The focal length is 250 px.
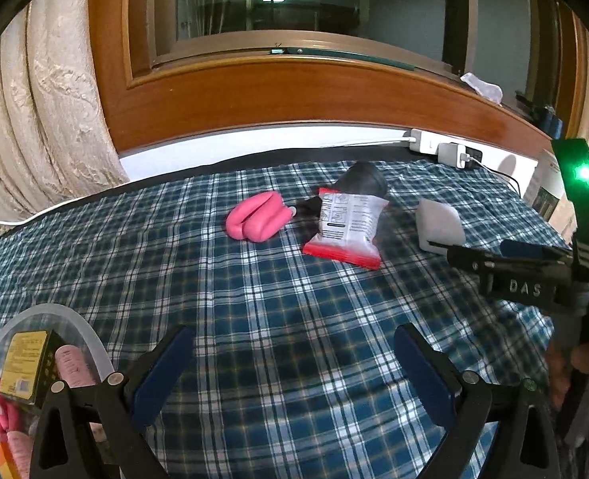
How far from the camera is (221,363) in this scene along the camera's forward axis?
130 mm

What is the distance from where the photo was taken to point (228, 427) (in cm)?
10.0

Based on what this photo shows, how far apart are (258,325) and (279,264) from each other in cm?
5.6

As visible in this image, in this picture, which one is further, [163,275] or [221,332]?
[163,275]

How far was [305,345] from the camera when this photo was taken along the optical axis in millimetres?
142

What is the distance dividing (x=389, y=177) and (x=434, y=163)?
13.6 cm

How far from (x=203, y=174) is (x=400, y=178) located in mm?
278

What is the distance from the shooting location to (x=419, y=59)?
37.6cm

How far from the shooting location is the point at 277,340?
5.70 inches

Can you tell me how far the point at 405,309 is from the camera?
0.162 m

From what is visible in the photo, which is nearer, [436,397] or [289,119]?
[436,397]

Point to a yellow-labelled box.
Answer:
[24,357]

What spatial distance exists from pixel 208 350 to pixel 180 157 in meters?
0.298

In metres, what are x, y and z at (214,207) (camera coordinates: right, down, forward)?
(-0.085, -0.034, 0.253)

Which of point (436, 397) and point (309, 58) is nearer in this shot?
point (436, 397)

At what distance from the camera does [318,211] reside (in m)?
0.233

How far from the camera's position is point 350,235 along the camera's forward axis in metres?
0.186

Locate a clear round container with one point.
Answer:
(74, 317)

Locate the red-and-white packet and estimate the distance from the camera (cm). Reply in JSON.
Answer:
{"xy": [347, 229], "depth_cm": 18.8}

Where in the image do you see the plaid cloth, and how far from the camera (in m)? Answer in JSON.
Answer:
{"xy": [277, 293], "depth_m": 0.173}

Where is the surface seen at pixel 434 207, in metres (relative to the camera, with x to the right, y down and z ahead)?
(0.138, -0.033, 0.215)
